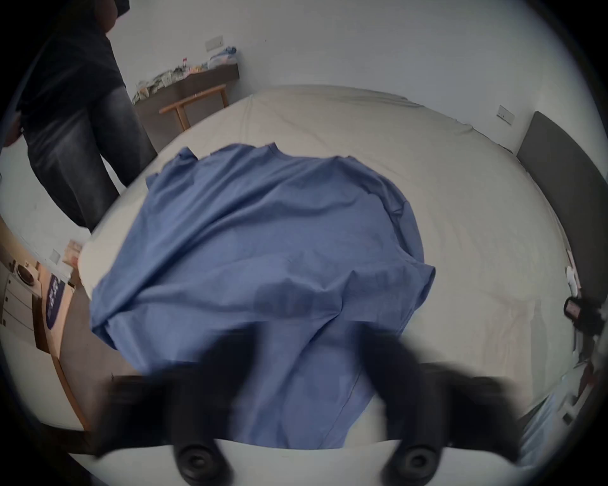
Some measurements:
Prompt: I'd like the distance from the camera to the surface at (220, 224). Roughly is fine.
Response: ~21 centimetres.

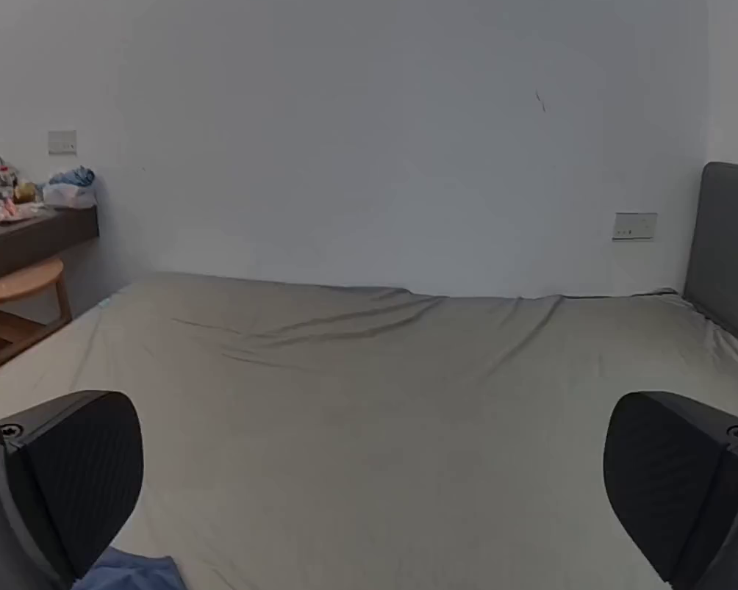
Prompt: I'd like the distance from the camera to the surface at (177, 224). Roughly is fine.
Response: ~142 centimetres.

